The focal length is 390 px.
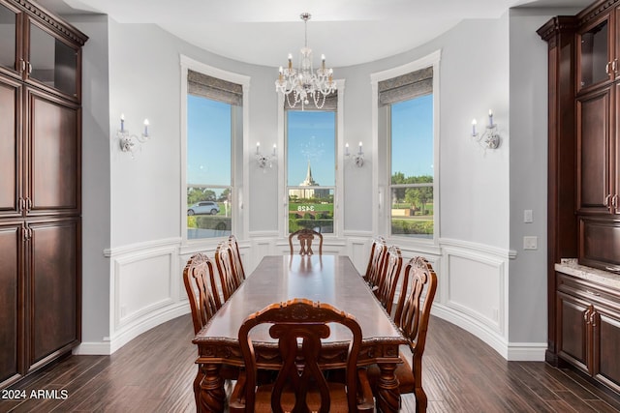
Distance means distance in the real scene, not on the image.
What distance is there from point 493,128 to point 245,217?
337 cm

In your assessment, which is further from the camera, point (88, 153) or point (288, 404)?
point (88, 153)

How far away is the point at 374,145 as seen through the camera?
5.49 meters

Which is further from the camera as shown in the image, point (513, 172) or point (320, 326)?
point (513, 172)

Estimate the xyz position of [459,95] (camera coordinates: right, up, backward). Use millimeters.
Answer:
(1692, 1259, -4395)

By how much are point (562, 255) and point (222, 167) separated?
4112 millimetres

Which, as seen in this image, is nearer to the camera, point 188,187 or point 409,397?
point 409,397

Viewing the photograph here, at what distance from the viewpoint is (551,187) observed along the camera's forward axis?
3330mm

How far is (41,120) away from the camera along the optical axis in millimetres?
3041

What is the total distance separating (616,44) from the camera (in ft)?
9.21

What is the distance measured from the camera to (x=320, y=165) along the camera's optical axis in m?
5.84

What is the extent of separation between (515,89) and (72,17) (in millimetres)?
3991

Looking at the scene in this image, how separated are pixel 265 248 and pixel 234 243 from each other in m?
1.90

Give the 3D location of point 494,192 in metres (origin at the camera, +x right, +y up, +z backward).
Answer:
(1.75, 0.13, -3.68)

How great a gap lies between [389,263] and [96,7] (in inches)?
125

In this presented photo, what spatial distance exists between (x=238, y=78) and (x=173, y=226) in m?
2.29

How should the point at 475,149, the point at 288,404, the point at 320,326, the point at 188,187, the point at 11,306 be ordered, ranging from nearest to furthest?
the point at 320,326 < the point at 288,404 < the point at 11,306 < the point at 475,149 < the point at 188,187

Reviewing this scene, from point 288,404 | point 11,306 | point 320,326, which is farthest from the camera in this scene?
point 11,306

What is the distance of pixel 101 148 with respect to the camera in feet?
11.5

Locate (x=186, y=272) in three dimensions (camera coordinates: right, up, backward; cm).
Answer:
(-64, -34, -200)

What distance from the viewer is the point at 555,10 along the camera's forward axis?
3.39 metres

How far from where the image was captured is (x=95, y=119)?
3.51 metres

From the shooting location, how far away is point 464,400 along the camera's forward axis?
105 inches
